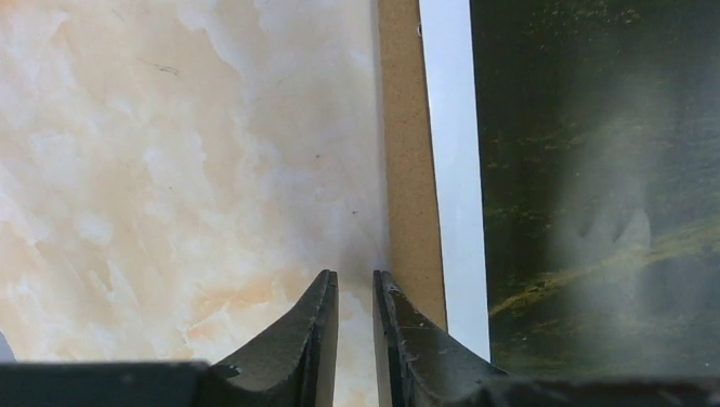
- The spot at pixel (x=381, y=268) and the spot at pixel (x=630, y=122): distance (mm)?
= 80
- How far is the spot at pixel (x=592, y=342) to the spot at pixel (x=237, y=33) (mm)?
= 140
- Which is the far one, the spot at pixel (x=381, y=268) or the spot at pixel (x=630, y=122)?
= spot at pixel (x=381, y=268)
- How far away does the spot at pixel (x=592, y=342) sit from the point where this was shot (mm)?
= 135
